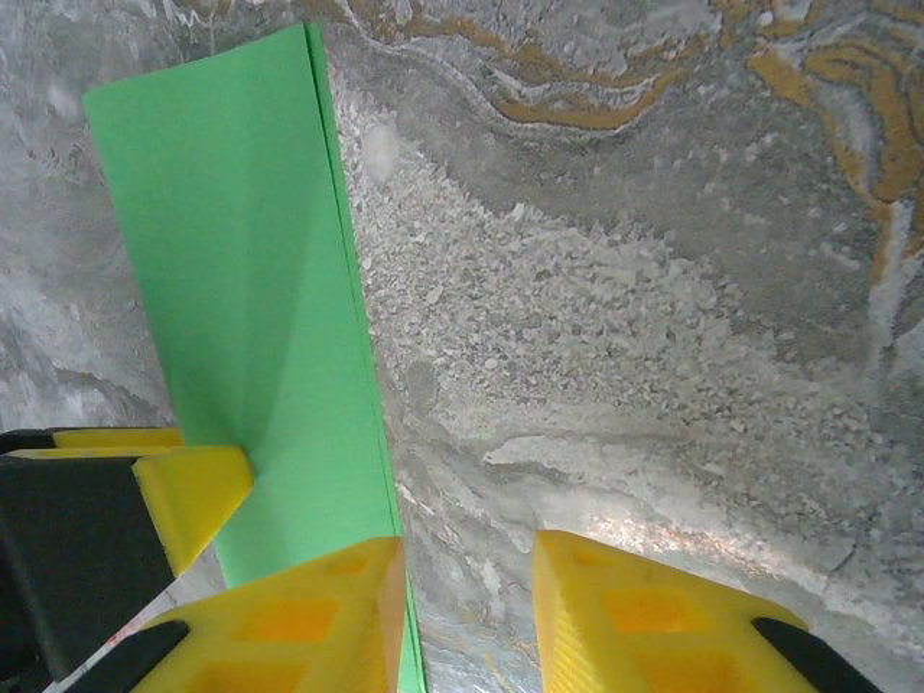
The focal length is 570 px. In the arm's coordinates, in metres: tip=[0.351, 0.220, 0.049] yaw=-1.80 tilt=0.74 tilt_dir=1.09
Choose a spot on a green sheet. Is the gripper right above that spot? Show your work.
Green sheet: pixel (220, 150)
Spot straight below the gripper: (572, 484)
Offset right in the picture ≈ -0.117 m
Offset up in the picture ≈ 0.073 m
Picture right, in the arm's axes = (cos(yaw), sin(yaw)) = (cos(-1.80), sin(-1.80)) = (-0.227, -0.974)
Picture up, in the arm's axes = (-sin(yaw), cos(yaw)) = (0.974, -0.227)
Move = offset right * picture right + offset up * picture up = -0.117 * (-0.227, -0.974) + 0.073 * (0.974, -0.227) = (0.098, 0.097) m
Target = tip + move = (0.351, 0.220) + (0.098, 0.097) = (0.449, 0.317) m
Distance to move = sqrt(0.098^2 + 0.097^2) = 0.138 m
Lined up (within 0.02 m)? 0.138 >= 0.02, so no
